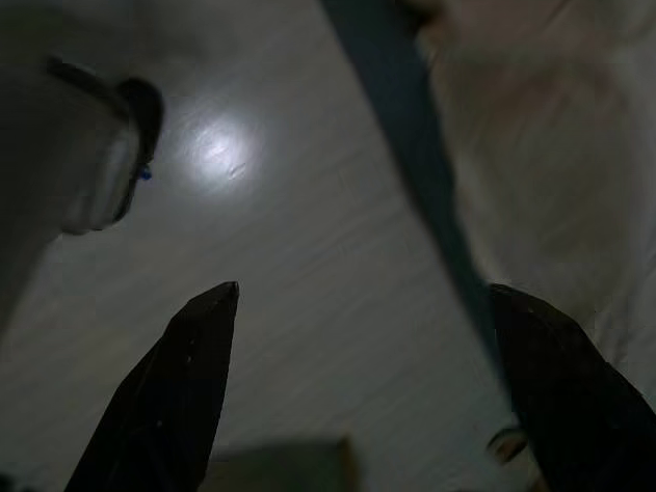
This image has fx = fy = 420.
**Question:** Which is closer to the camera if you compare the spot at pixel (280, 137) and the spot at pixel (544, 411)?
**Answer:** That's the spot at pixel (544, 411).

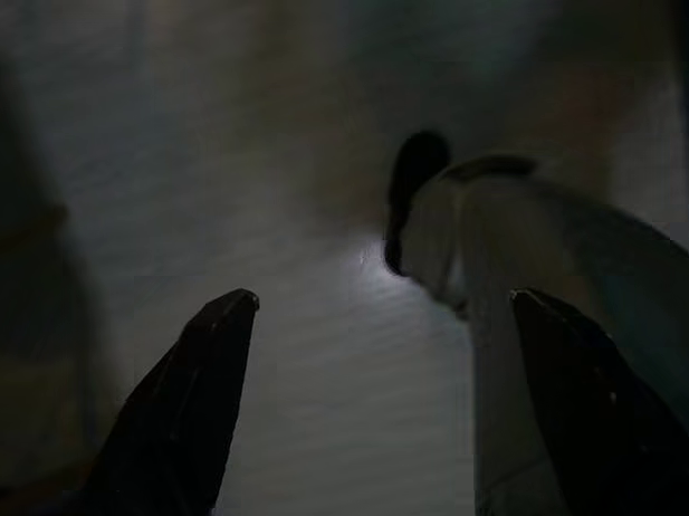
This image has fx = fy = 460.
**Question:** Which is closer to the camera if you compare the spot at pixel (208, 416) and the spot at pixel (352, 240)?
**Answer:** That's the spot at pixel (208, 416).

